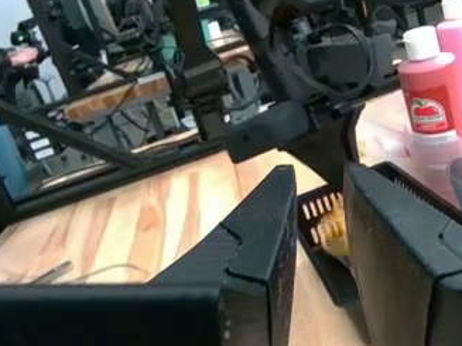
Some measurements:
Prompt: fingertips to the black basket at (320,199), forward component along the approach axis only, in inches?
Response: 10.7 in

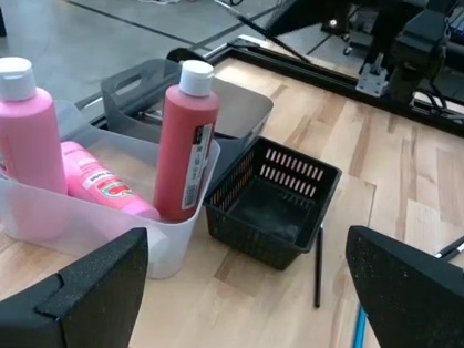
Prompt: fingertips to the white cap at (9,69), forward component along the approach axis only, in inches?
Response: 6.4 in

